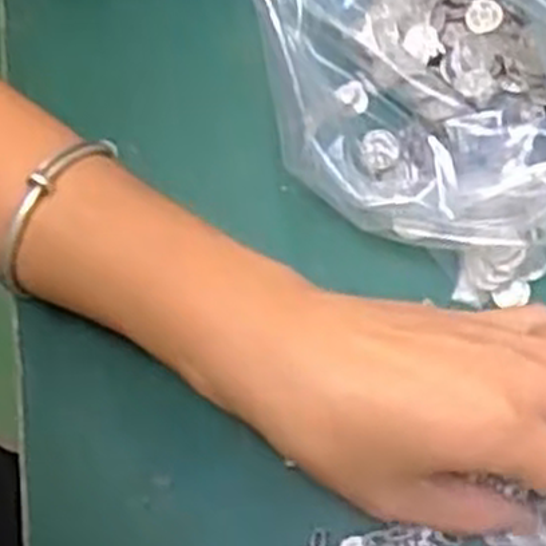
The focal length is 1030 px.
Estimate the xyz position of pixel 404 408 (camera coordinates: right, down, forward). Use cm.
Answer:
(3.8, 3.9, 29.6)

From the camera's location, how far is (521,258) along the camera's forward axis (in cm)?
38.1

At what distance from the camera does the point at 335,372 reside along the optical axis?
0.30 metres

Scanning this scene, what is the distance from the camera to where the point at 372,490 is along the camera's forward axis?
312mm

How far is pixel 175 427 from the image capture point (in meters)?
0.37

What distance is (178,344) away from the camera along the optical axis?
1.049 ft

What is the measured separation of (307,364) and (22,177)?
111 mm

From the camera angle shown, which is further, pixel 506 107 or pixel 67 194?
pixel 506 107

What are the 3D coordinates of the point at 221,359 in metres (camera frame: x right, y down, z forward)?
(-0.015, 0.026, 0.310)

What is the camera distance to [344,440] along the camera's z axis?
304mm

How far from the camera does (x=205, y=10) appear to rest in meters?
0.44

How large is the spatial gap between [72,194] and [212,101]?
0.11m

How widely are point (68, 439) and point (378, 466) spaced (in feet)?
0.40

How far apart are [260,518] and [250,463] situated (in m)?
0.02

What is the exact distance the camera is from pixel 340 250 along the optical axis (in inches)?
16.11

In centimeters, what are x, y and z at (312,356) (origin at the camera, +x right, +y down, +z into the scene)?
(1.2, 2.4, 30.4)

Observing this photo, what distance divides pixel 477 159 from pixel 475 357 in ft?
0.37

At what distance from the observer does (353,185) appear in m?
0.36

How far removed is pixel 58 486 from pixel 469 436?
0.15m
